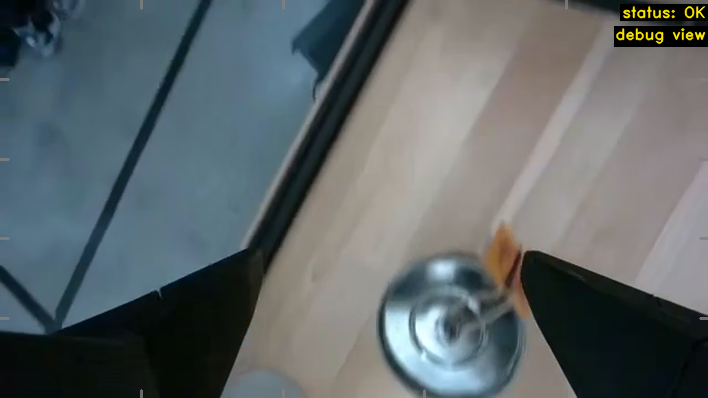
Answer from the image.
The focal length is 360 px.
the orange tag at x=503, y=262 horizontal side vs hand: Right
